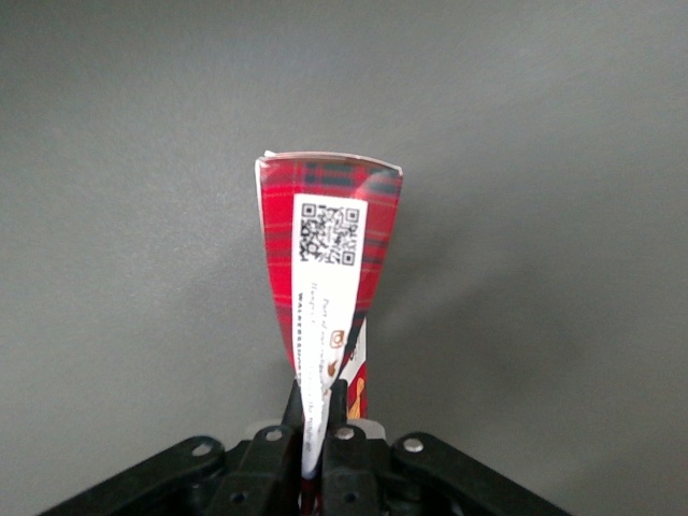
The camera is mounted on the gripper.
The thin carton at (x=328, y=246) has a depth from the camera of 0.099 m.
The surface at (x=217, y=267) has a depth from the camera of 0.231 m.
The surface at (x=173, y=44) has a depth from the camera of 0.218 m.
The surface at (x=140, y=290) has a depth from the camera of 0.231 m.
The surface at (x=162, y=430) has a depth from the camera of 0.241 m.
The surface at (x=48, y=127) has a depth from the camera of 0.221 m.
